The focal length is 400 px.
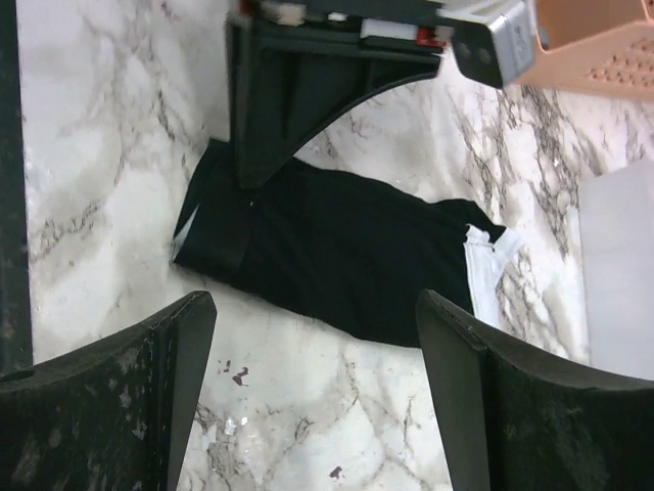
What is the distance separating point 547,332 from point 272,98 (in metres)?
0.27

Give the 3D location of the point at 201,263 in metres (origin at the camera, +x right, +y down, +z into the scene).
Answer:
(-0.065, 0.008, 0.203)

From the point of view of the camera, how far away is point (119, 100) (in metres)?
0.22

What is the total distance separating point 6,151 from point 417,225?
0.23 metres

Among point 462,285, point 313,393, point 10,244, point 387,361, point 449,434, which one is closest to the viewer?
point 449,434

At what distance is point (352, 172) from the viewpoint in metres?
0.27

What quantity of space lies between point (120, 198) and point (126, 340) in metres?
0.14

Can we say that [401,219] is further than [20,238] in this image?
Yes

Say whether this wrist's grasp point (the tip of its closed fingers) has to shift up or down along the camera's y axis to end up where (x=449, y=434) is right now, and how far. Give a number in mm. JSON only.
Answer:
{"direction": "down", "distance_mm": 30}

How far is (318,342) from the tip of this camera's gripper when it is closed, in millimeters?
97

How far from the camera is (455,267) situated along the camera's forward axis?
0.906 feet

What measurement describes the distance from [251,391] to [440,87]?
26.9cm

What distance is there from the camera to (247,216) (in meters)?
0.22

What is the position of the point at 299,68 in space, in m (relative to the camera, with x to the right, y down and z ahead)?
(-0.014, -0.083, 0.183)

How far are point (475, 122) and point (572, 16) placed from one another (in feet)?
0.43

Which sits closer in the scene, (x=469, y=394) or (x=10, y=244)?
(x=469, y=394)

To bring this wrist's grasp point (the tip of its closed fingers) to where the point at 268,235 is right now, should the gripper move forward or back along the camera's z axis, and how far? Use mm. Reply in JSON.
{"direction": "forward", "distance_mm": 75}

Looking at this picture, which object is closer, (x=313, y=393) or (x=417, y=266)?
(x=313, y=393)

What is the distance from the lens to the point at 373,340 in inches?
9.76

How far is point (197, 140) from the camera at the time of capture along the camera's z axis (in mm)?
234

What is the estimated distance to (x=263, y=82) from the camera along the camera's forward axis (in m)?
0.18

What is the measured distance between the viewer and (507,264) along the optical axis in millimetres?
312

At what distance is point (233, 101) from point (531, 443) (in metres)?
0.20

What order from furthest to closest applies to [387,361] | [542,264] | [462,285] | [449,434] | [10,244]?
[542,264], [462,285], [387,361], [10,244], [449,434]

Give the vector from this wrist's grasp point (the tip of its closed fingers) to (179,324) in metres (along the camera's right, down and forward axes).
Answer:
(-0.037, 0.002, -0.036)

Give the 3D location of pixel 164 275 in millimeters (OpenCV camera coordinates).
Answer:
(-88, 14, 212)

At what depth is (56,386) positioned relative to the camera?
0.07 meters
